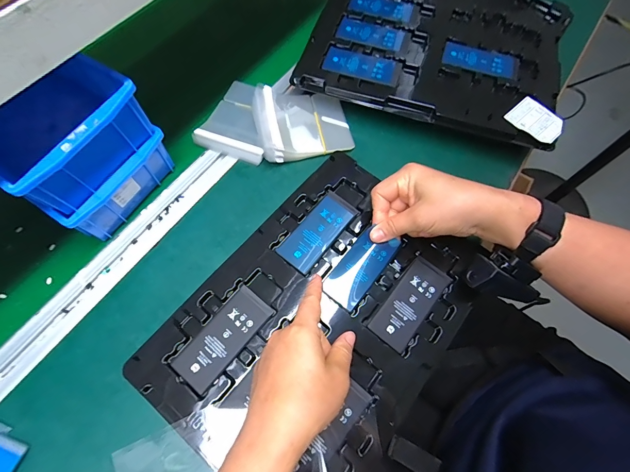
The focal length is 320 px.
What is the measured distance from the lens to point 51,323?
32.9cm

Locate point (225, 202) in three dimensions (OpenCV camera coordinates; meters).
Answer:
(-0.105, -0.039, 0.377)

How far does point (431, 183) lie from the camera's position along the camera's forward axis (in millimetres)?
303

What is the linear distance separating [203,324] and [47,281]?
0.17 metres

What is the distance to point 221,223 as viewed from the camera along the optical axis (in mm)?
366

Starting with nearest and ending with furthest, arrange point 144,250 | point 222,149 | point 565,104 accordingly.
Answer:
point 144,250
point 222,149
point 565,104

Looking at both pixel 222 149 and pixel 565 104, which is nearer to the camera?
pixel 222 149

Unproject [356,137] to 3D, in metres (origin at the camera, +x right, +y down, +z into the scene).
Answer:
(0.056, -0.134, 0.436)

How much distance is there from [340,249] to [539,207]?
7.54 inches

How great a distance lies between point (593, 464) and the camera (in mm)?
202

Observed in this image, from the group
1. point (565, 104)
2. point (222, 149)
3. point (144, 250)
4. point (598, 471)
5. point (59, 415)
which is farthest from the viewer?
point (565, 104)

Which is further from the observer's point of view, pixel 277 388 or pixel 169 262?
pixel 169 262

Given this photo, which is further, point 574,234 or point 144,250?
point 144,250

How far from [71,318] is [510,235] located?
44.3 cm

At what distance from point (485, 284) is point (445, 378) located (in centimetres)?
21.6

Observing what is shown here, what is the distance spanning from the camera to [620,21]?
161.5cm

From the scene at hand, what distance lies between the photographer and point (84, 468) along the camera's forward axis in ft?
0.91

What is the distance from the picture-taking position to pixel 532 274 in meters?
0.30

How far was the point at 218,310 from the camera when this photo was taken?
1.067 ft

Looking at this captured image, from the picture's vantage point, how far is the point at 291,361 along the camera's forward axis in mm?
242

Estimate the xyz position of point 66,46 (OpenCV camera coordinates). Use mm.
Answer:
(-169, -129, 219)

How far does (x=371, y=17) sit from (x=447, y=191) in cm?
31.3

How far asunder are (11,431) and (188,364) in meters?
0.16
